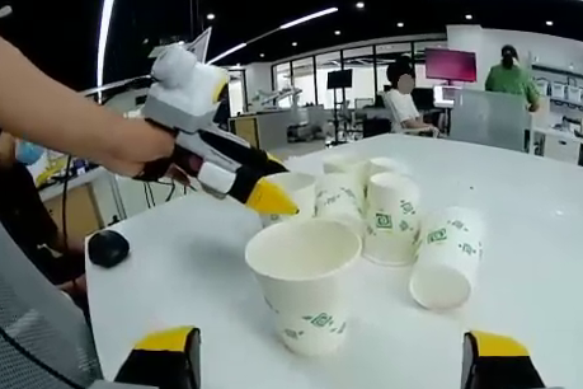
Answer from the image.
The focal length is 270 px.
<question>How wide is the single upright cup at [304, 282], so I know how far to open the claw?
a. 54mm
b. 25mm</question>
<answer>a</answer>
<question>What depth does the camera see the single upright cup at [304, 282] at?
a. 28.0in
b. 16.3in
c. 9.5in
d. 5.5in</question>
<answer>d</answer>
